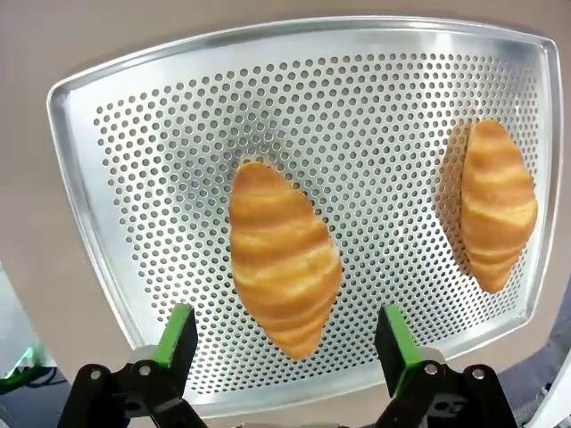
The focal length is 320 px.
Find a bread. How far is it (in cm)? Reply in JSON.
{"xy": [286, 262], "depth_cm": 17.7}
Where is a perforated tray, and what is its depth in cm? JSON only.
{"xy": [359, 106], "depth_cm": 19.5}
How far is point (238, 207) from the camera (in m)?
0.180
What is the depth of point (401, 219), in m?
0.224
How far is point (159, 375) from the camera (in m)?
0.084
